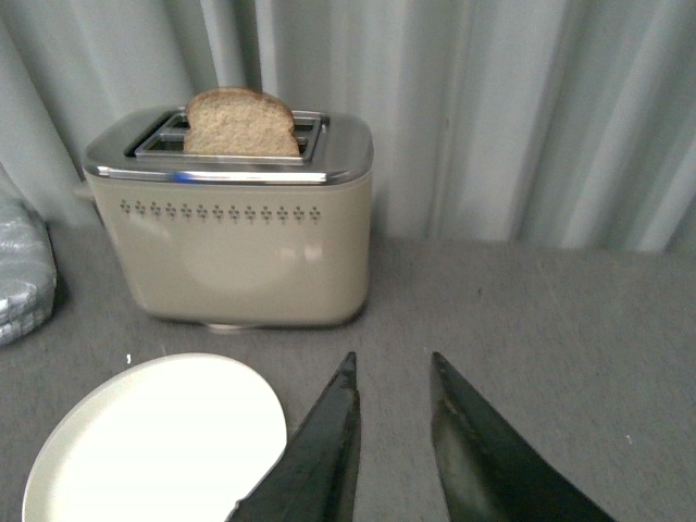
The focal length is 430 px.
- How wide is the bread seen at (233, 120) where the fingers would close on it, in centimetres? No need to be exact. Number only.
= 5
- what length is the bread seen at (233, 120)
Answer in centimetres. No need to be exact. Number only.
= 9
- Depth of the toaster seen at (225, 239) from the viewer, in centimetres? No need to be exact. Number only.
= 38
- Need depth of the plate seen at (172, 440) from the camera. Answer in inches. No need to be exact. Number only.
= 14
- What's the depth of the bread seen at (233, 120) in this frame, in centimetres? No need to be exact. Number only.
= 37
